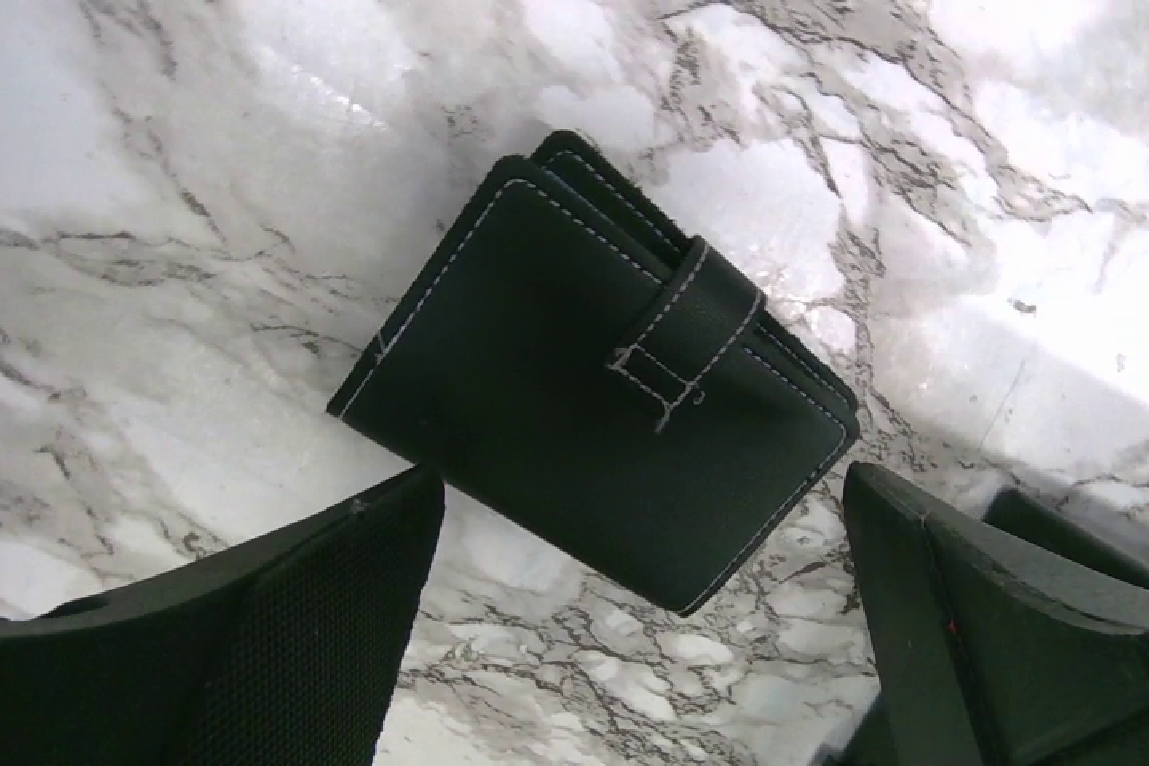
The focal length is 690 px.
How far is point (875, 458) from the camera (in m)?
0.207
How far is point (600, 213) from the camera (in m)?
0.149
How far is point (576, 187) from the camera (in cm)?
14.6
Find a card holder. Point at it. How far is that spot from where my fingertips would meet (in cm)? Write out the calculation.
Where the fingertips would meet: at (642, 478), depth ~ 14.9 cm
Card holder: at (583, 371), depth ~ 14.9 cm
Forward = object depth - fingertip depth = 14.9 - 14.9 = 0.0 cm
Right of the fingertips ~ -1.3 cm
Down from the fingertips ~ -2.3 cm
Distance = sqrt(forward**2 + right**2 + down**2) = sqrt(0.0**2 + (-1.3)**2 + (-2.3)**2) = 2.6 cm
